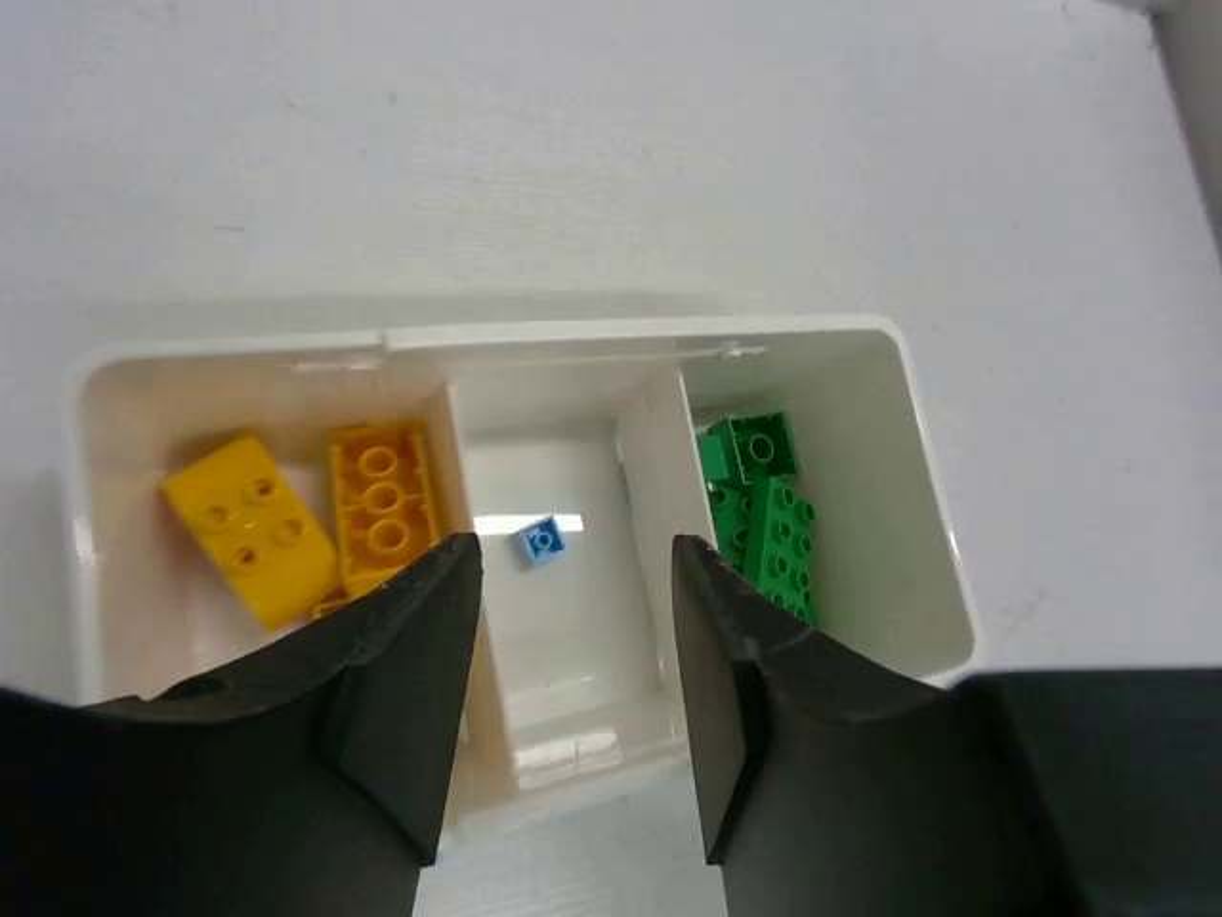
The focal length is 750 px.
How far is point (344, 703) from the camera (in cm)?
7.0
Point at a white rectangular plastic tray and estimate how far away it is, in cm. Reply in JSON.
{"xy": [566, 421], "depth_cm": 32.0}
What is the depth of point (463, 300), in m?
0.328
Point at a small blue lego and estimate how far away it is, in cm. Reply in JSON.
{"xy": [541, 539], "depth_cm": 30.4}
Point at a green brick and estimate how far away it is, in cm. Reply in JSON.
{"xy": [778, 524], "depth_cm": 31.4}
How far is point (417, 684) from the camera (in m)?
0.095
